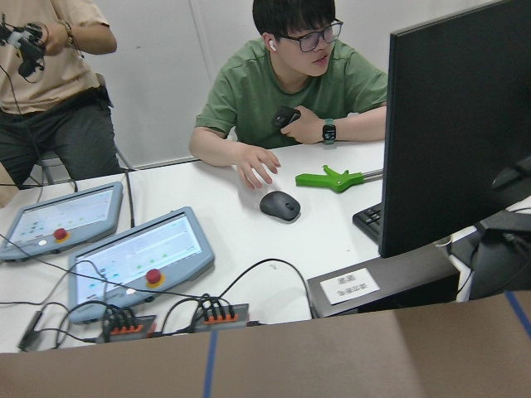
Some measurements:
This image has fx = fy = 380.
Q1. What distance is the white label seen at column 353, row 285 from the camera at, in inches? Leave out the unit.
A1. 23.8

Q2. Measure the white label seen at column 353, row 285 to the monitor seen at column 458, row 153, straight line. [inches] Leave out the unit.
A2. 10.0

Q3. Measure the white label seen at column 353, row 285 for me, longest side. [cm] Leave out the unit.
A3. 7.9

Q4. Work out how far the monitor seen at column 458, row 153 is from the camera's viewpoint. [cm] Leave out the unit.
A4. 47.5

